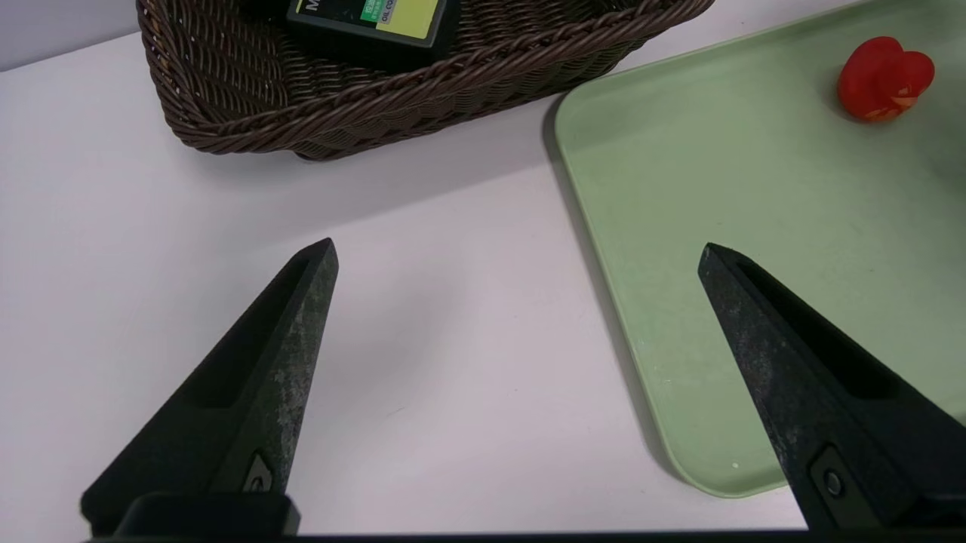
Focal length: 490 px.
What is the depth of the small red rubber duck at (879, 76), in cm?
28.5
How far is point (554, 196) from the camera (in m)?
0.32
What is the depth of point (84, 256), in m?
0.34
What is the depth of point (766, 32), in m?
0.33
